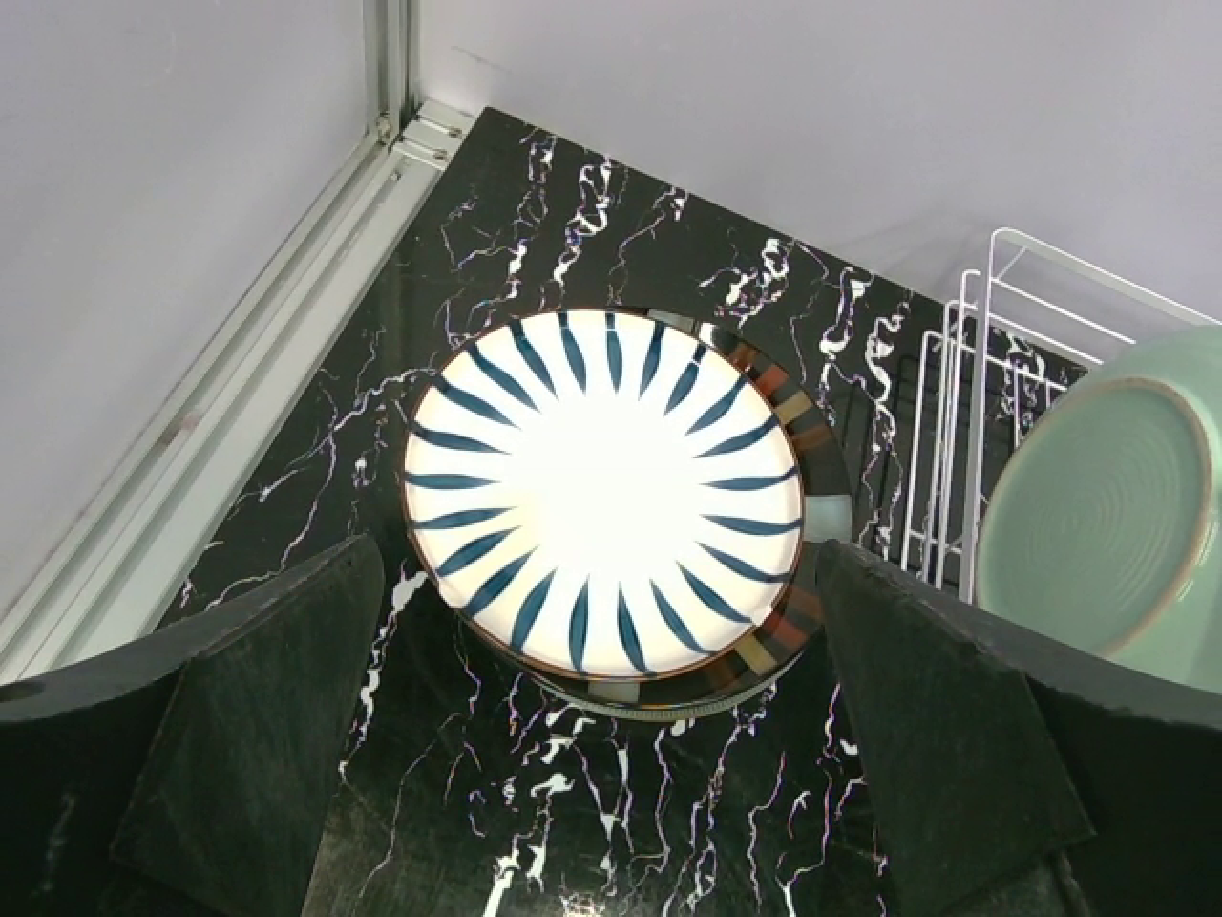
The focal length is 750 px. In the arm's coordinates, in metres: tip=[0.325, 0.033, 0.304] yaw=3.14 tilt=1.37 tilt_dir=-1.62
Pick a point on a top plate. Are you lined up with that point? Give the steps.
Top plate: at (604, 488)
Where the gripper would land if lowered straight down: (476, 752)
Error right in the image ~ 0.045 m
Error up in the image ~ 0.116 m
Image right, in the arm's axes = (cos(yaw), sin(yaw)) = (cos(3.14), sin(3.14)) = (-1.000, 0.002)
Image up, in the arm's axes = (-sin(yaw), cos(yaw)) = (-0.002, -1.000)
Move = error right * image right + error up * image up = 0.045 * (-1.000, 0.002) + 0.116 * (-0.002, -1.000) = (-0.045, -0.116) m
Target = tip + move = (0.325, 0.033) + (-0.045, -0.116) = (0.280, -0.083) m
Length of the move = sqrt((-0.045)**2 + (-0.116)**2) = 0.124 m
Lined up (within 0.02 m)? 0.124 >= 0.02, so no
